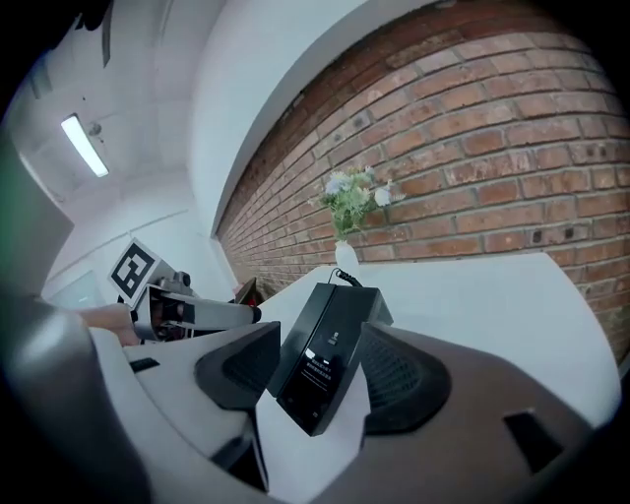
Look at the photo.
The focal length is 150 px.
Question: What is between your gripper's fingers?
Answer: A black box-shaped object with a glossy label area is between my gripper's fingers.

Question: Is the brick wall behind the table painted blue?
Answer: No, the brick wall is reddish-brown, not blue.

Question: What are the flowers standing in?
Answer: The flowers are standing in a white vase.

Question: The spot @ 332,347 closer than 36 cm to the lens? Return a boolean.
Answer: true

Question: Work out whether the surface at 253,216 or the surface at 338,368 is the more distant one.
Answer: the surface at 253,216

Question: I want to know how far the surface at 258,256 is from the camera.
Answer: 129.0 cm

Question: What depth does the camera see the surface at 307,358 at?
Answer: 16.8 cm

